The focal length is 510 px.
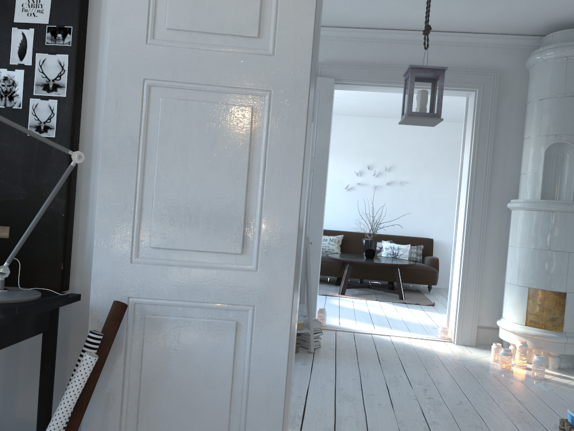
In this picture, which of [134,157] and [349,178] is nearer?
[134,157]

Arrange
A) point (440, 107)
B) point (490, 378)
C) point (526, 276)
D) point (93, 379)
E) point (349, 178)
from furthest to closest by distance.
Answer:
point (349, 178), point (526, 276), point (490, 378), point (440, 107), point (93, 379)

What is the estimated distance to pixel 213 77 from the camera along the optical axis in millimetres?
1672

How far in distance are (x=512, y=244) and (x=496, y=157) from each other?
2.75 feet

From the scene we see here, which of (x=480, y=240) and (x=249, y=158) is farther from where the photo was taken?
(x=480, y=240)

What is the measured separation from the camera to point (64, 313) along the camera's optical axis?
73.0 inches

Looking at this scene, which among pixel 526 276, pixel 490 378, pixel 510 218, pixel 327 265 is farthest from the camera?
pixel 327 265

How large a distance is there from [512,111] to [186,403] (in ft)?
13.4

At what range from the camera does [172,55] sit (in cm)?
166

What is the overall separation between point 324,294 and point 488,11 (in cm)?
399

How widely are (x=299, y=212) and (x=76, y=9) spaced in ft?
3.48

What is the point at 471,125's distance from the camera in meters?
4.68

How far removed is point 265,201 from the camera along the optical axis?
1.69 m

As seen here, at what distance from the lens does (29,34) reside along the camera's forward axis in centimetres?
180

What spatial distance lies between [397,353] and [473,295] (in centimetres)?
99

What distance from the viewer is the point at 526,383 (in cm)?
360

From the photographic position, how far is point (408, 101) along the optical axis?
3054mm

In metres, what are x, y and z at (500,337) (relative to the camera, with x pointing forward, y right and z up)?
(4.36, 1.85, -1.05)

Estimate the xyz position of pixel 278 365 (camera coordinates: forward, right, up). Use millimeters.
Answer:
(1696, -28, -506)

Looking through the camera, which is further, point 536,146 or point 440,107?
point 536,146

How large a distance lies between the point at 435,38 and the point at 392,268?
12.8ft

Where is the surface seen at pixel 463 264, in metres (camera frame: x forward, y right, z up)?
(4.61, 1.61, -0.44)

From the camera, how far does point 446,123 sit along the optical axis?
855 centimetres
